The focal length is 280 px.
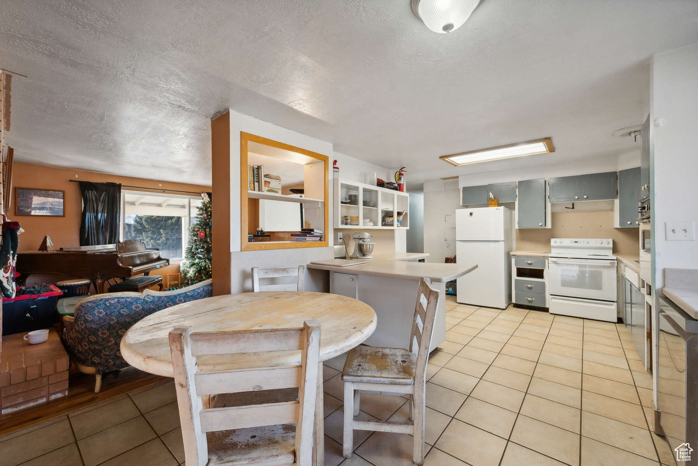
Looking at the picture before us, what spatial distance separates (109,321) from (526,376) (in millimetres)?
3354

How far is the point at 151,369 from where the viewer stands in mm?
976

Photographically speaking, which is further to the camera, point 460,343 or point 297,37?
point 460,343

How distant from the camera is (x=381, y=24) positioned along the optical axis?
147cm

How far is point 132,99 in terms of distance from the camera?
7.55ft

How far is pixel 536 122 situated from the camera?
2799 mm

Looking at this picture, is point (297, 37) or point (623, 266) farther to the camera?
point (623, 266)

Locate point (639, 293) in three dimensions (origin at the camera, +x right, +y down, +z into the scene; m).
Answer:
(2.59, 0.54, 2.50)

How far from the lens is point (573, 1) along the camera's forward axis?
4.36 feet

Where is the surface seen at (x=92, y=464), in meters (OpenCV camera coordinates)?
(-1.39, 1.26, 1.52)

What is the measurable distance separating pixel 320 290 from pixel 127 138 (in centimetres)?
284

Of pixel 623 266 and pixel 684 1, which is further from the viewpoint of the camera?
pixel 623 266

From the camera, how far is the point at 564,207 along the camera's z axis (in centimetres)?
452

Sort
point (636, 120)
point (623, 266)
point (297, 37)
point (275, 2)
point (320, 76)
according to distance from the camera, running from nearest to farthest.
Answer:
1. point (275, 2)
2. point (297, 37)
3. point (320, 76)
4. point (636, 120)
5. point (623, 266)

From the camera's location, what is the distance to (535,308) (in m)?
4.48

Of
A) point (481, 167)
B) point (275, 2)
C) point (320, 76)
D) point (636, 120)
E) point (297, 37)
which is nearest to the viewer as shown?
point (275, 2)

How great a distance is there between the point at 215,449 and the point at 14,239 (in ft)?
7.27

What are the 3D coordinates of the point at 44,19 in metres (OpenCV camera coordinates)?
(-1.54, -1.08, 1.42)

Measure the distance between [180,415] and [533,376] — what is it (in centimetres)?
271

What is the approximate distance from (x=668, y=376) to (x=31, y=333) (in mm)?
4433

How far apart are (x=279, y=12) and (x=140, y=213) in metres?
5.82

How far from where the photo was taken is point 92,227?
4.87m

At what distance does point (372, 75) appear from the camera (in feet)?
6.41
